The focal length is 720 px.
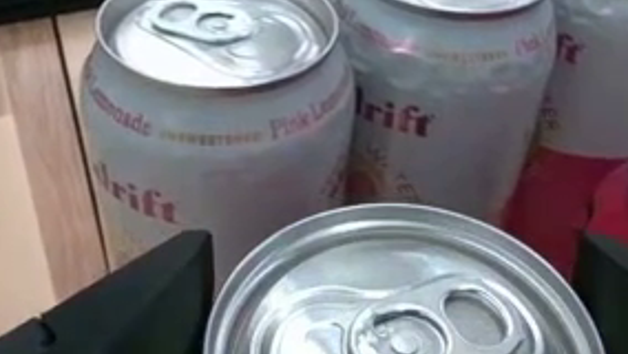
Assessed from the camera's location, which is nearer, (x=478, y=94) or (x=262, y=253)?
(x=262, y=253)

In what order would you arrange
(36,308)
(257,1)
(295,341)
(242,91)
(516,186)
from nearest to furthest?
(295,341) < (242,91) < (257,1) < (516,186) < (36,308)

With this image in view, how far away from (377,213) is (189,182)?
0.059 m

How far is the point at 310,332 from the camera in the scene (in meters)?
0.095

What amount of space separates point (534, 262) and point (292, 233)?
0.035 meters

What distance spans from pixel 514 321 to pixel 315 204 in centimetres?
8.0

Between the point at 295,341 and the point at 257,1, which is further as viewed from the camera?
the point at 257,1

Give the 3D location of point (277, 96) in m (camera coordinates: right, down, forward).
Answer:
(-0.008, -0.017, 0.152)

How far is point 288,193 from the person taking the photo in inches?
6.39

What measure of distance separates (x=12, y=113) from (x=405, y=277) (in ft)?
1.182

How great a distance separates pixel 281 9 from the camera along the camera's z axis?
0.558 ft

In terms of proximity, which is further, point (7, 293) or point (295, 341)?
point (7, 293)

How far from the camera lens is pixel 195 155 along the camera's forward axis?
0.499ft

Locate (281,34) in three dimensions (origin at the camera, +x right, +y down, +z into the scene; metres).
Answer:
(-0.007, -0.033, 0.163)

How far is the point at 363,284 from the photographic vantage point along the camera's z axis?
10.1 cm

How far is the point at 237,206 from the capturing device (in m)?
0.160

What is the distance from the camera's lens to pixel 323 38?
0.539ft

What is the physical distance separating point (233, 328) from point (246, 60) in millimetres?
77

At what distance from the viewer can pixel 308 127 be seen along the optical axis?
0.157 meters

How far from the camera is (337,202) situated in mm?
179

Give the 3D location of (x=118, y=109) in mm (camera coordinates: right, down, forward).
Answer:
(-42, -15, 155)

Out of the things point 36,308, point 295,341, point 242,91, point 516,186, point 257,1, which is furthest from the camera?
point 36,308

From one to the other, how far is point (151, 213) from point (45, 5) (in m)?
0.377
